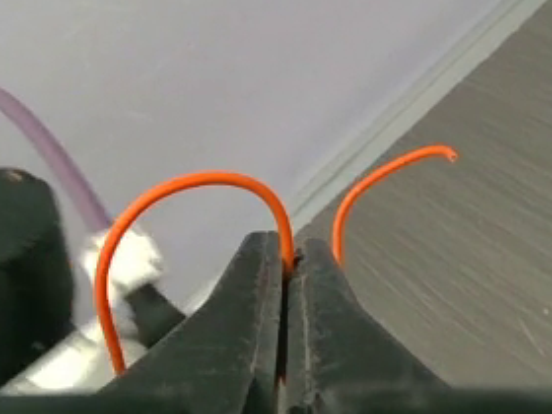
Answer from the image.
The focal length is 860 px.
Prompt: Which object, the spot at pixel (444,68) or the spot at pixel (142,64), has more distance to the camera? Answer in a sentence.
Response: The spot at pixel (444,68), it's more distant.

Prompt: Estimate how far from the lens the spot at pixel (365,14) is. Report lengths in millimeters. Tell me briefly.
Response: About 850 millimeters.

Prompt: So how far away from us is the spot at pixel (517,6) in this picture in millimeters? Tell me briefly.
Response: Looks like 870 millimeters.

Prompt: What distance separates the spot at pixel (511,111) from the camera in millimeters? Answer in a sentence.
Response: I'd estimate 764 millimeters.

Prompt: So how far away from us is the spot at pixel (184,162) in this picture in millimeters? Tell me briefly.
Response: 815 millimeters.

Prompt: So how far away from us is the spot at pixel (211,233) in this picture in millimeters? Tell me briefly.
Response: 865 millimeters from the camera.

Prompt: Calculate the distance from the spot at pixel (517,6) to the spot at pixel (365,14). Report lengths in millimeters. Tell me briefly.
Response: Straight line: 163 millimeters.

